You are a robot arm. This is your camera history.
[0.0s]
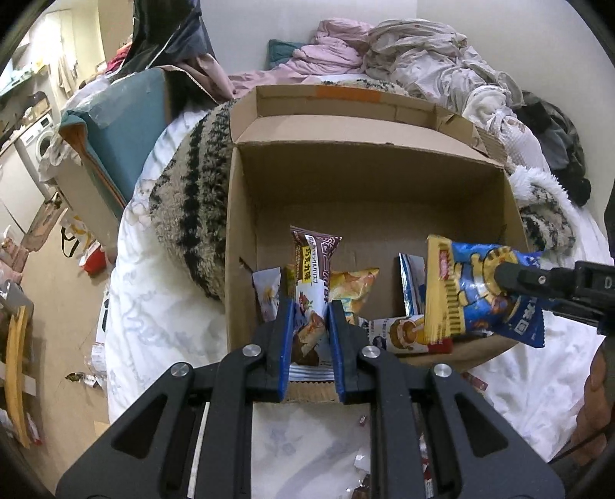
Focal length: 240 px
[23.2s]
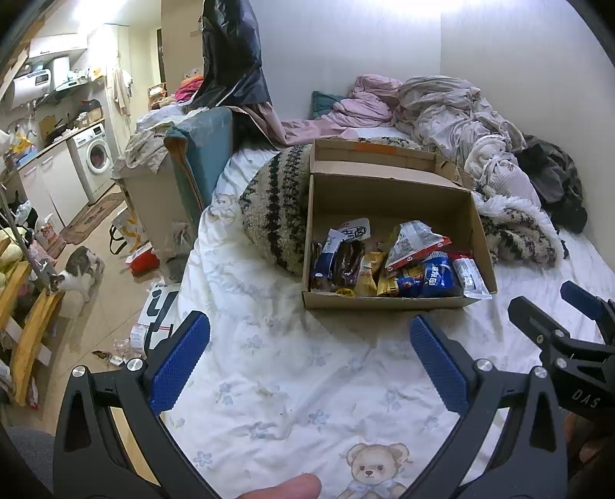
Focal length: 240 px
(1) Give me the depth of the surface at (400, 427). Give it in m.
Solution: 0.205
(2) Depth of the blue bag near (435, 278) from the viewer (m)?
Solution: 0.278
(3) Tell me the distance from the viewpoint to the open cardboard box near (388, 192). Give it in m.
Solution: 0.368
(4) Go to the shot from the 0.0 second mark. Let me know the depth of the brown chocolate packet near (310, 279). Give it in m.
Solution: 0.119
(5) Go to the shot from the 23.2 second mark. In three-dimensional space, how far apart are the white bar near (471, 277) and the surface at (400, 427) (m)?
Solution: 0.219
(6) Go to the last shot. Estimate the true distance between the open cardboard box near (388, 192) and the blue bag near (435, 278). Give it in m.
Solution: 0.163
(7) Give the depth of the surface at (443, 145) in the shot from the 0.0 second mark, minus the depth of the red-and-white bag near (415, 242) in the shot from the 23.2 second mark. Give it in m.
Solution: -0.114
